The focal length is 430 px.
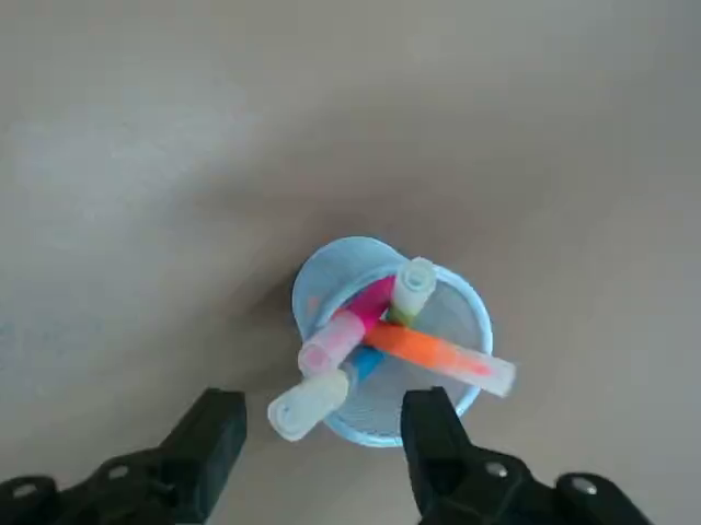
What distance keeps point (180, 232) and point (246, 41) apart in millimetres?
113

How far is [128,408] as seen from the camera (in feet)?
0.855

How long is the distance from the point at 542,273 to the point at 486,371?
0.152 meters

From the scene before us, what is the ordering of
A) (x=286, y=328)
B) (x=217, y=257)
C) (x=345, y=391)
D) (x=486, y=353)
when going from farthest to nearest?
(x=286, y=328) → (x=217, y=257) → (x=486, y=353) → (x=345, y=391)

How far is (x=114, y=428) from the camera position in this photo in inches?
10.29

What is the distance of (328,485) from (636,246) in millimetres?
297

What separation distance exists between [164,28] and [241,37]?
39 mm

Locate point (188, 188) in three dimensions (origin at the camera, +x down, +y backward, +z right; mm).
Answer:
(-45, -240, -94)

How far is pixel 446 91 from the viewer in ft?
0.862

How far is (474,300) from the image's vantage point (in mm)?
194

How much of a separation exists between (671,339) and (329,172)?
326 millimetres

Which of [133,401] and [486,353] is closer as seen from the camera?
[486,353]

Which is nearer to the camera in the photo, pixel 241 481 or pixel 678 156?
pixel 241 481

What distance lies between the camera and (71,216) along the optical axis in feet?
0.751

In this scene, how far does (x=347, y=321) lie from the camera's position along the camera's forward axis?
184 millimetres

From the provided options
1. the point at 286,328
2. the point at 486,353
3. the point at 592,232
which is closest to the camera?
the point at 486,353

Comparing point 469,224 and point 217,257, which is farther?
point 469,224

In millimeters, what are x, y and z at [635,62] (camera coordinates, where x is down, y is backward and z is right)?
(-141, -289, 194)

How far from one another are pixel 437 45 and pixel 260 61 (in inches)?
4.21

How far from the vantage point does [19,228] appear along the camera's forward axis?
224 millimetres

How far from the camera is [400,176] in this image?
0.268m

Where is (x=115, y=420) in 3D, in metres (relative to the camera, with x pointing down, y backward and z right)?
(0.095, -0.260, -0.148)

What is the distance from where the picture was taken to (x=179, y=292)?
25.2cm
